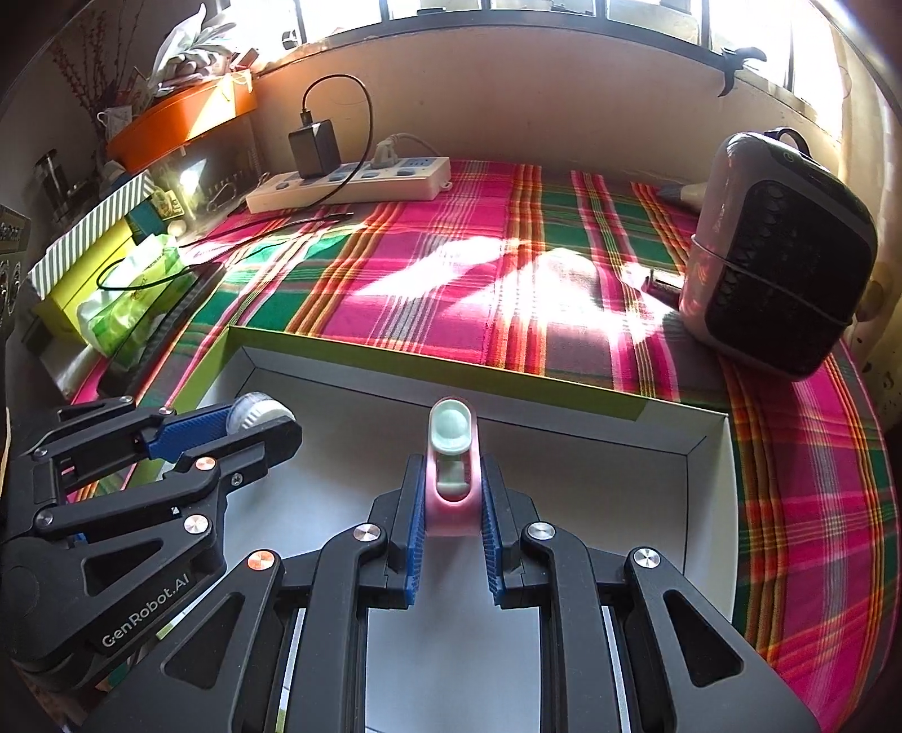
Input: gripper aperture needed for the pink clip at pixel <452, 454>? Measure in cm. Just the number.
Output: 1.8
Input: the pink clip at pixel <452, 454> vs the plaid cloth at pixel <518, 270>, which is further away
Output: plaid cloth
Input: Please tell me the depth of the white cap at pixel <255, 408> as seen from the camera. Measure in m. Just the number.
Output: 0.126
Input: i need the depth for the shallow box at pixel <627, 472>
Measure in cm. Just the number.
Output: 13.1
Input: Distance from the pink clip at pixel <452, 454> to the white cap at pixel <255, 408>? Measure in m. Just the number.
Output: 0.083
